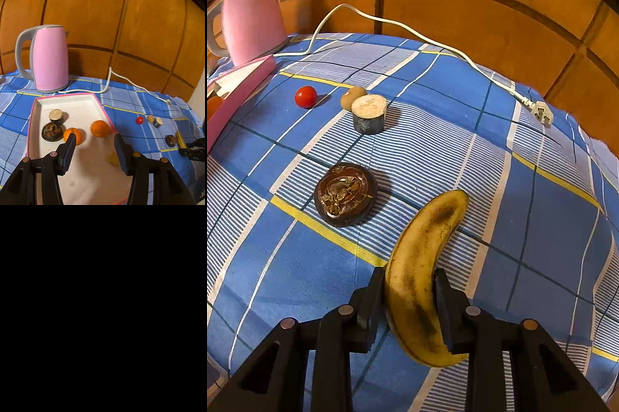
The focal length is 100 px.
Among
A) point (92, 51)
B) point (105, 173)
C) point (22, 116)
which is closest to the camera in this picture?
point (105, 173)

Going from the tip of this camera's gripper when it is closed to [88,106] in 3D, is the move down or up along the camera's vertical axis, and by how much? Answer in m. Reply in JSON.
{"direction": "up", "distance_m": 0.032}

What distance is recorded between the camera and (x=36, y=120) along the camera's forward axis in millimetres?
206

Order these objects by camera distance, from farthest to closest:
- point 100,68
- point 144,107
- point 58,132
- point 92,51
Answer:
1. point 100,68
2. point 92,51
3. point 144,107
4. point 58,132

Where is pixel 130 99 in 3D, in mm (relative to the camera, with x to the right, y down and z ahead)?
(120, -13, 403)

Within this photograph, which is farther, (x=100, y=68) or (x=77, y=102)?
(x=100, y=68)

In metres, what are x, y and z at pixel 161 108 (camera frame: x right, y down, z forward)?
(0.291, 0.025, 0.410)

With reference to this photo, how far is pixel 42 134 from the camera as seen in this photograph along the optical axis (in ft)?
0.560

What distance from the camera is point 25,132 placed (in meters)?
0.178

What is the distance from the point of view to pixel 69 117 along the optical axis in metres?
0.249

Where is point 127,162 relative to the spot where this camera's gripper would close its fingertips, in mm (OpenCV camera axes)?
(31, 2, -63)

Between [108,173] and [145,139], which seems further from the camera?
[145,139]

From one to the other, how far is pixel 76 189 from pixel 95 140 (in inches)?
4.75

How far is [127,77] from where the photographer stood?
515 millimetres

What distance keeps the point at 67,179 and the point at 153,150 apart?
227 millimetres

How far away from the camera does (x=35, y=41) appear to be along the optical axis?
0.656 ft

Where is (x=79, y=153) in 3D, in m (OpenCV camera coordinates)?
(-0.047, 0.104, 0.177)

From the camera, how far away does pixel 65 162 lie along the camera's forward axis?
0.063 metres

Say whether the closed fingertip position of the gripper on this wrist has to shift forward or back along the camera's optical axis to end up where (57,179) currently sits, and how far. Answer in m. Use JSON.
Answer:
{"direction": "back", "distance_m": 0.083}

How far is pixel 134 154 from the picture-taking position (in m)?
0.071

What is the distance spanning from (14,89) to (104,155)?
429 millimetres

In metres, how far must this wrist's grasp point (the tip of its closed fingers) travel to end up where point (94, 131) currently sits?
0.077

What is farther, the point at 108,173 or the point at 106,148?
the point at 106,148

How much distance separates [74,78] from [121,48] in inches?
10.73

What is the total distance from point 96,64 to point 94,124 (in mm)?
353

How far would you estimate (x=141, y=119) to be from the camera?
289 mm

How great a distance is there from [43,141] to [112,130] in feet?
0.527
